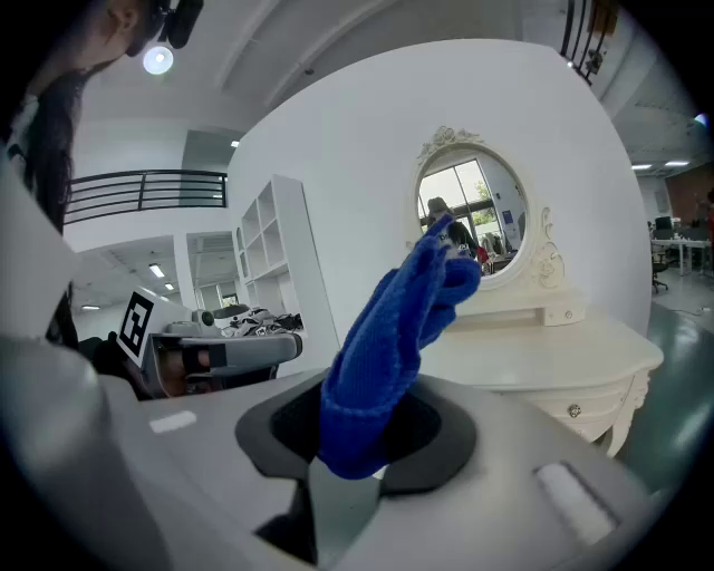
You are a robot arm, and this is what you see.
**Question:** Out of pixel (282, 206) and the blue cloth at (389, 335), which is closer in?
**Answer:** blue cloth at (389, 335)

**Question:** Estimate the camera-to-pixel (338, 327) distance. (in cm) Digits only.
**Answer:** 122.3

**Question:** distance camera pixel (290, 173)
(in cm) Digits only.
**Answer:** 124.4

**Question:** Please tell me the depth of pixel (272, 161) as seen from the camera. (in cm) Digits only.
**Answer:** 138.2

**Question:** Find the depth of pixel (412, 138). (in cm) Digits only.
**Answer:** 64.7

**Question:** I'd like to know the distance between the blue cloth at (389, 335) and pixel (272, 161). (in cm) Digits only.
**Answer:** 203.1

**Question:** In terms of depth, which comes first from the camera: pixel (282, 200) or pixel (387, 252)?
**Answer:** pixel (387, 252)

